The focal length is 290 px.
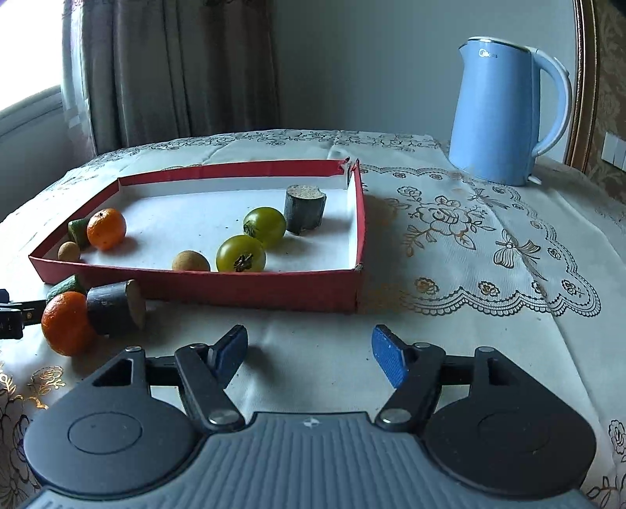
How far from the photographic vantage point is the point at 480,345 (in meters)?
0.15

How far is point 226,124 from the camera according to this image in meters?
1.09

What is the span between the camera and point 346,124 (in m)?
1.11

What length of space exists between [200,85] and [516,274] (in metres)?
1.07

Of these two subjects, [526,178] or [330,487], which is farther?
[526,178]

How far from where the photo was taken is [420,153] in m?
0.46

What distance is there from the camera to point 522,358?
0.14 meters

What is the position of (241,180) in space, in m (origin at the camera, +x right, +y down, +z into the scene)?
(-0.079, -0.092, 0.323)

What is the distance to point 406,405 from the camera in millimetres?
60

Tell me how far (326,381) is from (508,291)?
156mm

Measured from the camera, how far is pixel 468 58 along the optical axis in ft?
1.08

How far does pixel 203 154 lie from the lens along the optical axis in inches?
18.88

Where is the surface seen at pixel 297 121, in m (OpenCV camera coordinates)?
(-0.058, -0.623, 1.209)

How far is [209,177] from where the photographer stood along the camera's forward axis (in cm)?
32.5

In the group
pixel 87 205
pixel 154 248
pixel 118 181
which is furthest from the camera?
pixel 118 181

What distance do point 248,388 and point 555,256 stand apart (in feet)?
0.99

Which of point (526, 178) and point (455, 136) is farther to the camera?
point (455, 136)

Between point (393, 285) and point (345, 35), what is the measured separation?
1.14 meters

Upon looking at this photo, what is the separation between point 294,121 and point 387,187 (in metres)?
1.04

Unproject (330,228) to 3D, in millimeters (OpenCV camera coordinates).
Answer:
(17, -28, 257)

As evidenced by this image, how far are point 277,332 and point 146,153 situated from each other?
1.891 ft

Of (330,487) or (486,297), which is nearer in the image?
(330,487)

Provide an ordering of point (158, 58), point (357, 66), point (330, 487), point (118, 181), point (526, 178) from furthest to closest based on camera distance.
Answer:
point (357, 66)
point (158, 58)
point (526, 178)
point (118, 181)
point (330, 487)
